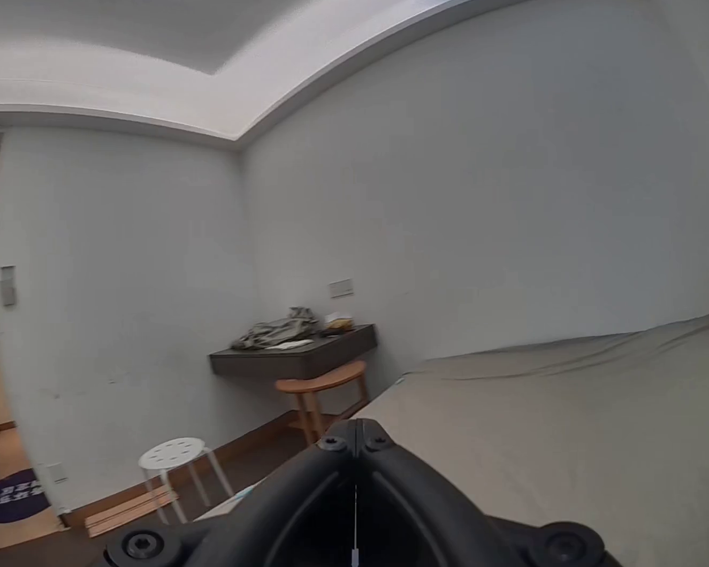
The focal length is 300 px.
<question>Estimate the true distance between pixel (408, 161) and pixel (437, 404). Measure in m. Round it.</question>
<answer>1.25 m.</answer>
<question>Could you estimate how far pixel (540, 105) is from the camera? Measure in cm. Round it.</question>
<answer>115 cm.</answer>
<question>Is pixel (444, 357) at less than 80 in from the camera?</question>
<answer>Yes.</answer>
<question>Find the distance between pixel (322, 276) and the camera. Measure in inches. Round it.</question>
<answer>79 in.</answer>
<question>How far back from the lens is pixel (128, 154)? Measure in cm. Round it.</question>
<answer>159 cm.</answer>
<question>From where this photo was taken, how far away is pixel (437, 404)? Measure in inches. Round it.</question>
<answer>40 in.</answer>
